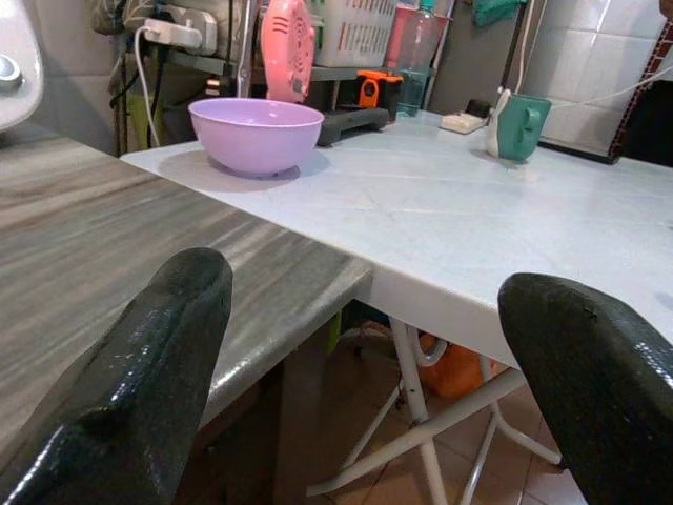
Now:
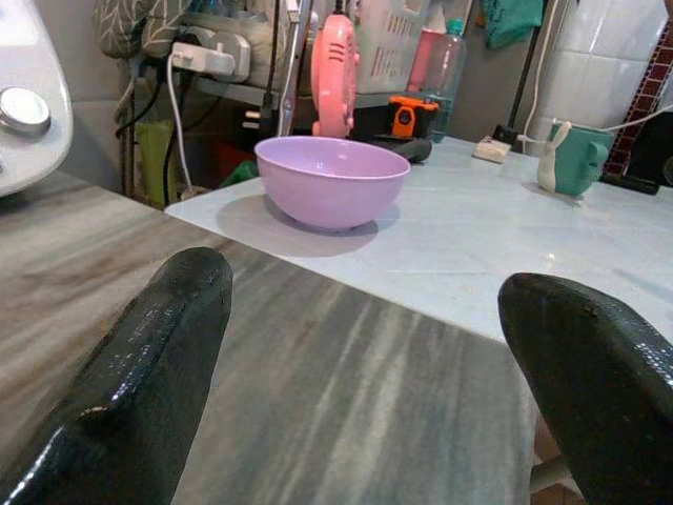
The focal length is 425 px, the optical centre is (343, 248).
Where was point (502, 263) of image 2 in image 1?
[393, 204]
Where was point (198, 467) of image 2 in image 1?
[58, 293]
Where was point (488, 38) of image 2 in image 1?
[474, 15]
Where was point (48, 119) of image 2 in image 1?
[19, 77]
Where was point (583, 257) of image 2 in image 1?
[481, 204]
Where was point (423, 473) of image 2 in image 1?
hidden
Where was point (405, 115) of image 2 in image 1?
[370, 87]
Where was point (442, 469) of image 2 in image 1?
[233, 311]
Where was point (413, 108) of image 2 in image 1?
[377, 81]
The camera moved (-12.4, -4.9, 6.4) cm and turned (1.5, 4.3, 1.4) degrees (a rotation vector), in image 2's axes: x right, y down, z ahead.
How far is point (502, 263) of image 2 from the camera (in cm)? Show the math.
Match in image 1: (393, 204)
Lens distortion: small
Without the rotation = (393, 204) rotated by (-1.5, -4.3, -1.4) degrees = (360, 215)
Disparity in x = 360 - 502 = -142 px
Pixels from centre = 360 - 343 = 17 px
Depth = (focal length * move right - pixels from centre * move ahead) / disparity = (425 * (-12.4) - 17 * 6.4) / (-142) = (-5270 - 108.8) / (-142) = -5378.8 / (-142) = 37.9 cm
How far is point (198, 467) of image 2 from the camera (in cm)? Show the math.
Match in image 1: (58, 293)
Lens distortion: small
Without the rotation = (58, 293) rotated by (-1.5, -4.3, -1.4) degrees = (10, 315)
Disparity in x = 10 - 198 = -188 px
Pixels from centre = 10 - 343 = -333 px
Depth = (focal length * move right - pixels from centre * move ahead) / disparity = (425 * (-12.4) - (-333) * 6.4) / (-188) = (-5270 - (-2131.2)) / (-188) = -3138.8 / (-188) = 16.7 cm
